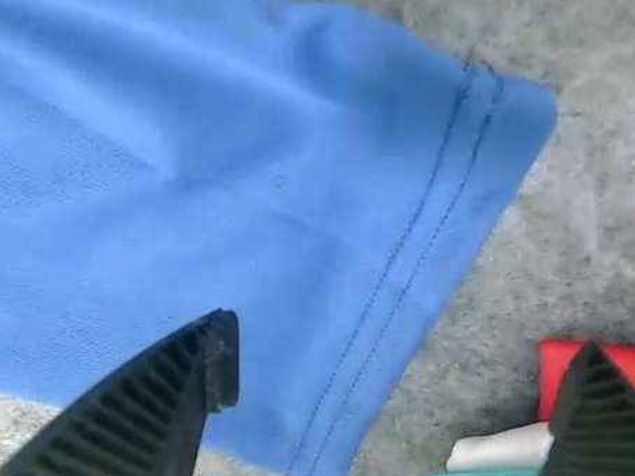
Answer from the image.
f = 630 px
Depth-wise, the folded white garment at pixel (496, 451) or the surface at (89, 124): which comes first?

The surface at (89, 124)

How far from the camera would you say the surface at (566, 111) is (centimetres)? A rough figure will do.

16 centimetres

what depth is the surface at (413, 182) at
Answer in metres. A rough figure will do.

0.17 metres

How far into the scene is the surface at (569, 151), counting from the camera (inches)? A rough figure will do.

7 inches

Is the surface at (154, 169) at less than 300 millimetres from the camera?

Yes

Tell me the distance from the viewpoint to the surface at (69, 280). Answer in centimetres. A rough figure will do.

19 centimetres

